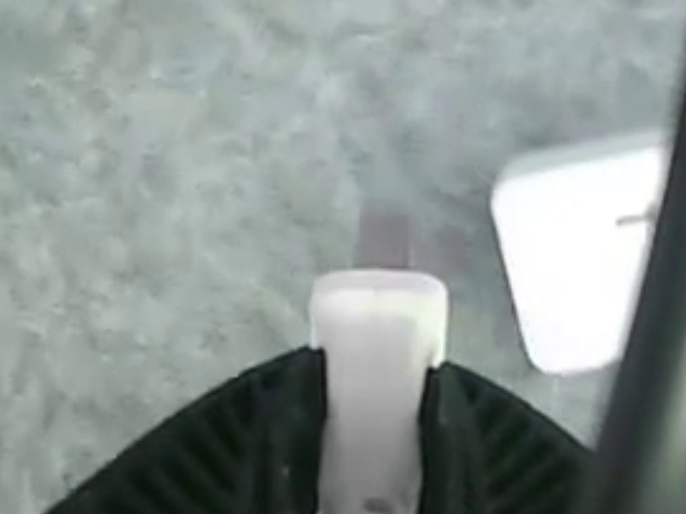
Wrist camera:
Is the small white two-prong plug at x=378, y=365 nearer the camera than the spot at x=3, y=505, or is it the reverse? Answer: the small white two-prong plug at x=378, y=365
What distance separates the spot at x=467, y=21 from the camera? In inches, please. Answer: About 6.7 inches from the camera.
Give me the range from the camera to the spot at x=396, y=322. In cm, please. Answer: Depth: 13.2 centimeters.
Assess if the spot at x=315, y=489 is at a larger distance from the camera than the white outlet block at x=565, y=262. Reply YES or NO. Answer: NO
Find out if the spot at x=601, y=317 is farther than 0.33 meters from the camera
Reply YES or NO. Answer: NO
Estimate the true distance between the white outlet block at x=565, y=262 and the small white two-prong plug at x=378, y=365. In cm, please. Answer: Estimated: 3.6 centimeters.
